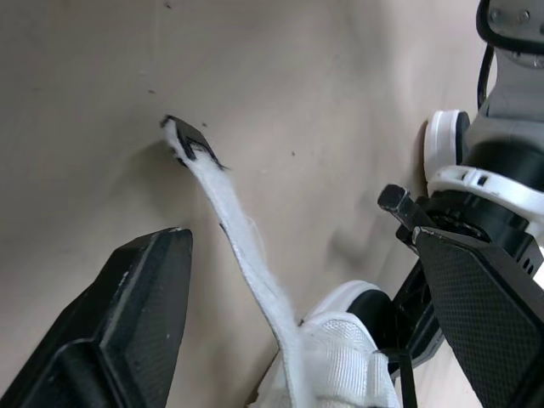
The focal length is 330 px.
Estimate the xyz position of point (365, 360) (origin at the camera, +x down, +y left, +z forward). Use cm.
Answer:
(6.6, -4.0, 14.3)

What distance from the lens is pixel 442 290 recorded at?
8.8 centimetres

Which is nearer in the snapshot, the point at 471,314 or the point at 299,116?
the point at 471,314

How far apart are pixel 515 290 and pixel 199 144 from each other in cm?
9.8

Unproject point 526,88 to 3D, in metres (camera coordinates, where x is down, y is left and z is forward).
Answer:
(-0.060, -0.130, 0.168)

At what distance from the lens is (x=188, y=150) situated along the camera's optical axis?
0.111m

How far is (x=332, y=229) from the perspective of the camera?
19.3cm

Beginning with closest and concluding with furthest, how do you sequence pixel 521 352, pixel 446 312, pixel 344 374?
pixel 521 352 → pixel 446 312 → pixel 344 374

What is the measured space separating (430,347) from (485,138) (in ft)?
0.395

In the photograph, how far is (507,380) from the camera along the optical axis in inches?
2.53

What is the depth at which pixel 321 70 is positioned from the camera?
0.183 metres

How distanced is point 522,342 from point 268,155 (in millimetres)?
117

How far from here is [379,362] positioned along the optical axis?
0.145 meters

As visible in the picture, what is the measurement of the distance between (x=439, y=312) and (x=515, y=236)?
110mm

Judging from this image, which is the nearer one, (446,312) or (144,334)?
(144,334)

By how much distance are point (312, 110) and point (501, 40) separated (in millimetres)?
98

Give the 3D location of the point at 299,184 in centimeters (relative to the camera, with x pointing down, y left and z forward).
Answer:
(-1.2, -1.4, 17.2)

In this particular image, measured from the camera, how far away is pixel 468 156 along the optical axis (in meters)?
0.194

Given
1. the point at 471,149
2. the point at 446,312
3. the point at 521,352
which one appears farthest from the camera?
the point at 471,149

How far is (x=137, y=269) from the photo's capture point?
0.067 m

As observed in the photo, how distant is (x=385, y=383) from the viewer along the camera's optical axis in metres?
0.139

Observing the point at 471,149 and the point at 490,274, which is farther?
the point at 471,149

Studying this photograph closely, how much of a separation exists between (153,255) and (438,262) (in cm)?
7.3
